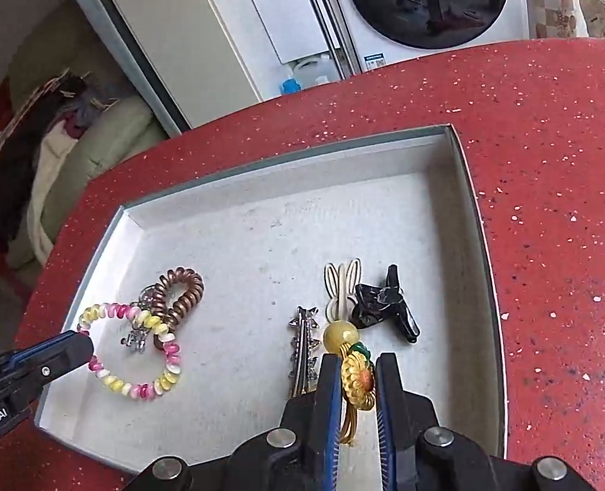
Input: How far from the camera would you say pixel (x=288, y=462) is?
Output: 0.069 metres.
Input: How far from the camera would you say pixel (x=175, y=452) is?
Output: 0.179 metres.
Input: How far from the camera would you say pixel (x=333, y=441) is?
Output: 0.073 metres.
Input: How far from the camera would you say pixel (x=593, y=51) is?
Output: 0.265 metres.
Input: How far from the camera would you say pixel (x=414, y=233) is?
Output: 0.208 metres.
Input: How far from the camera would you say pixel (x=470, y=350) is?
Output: 0.151 metres.
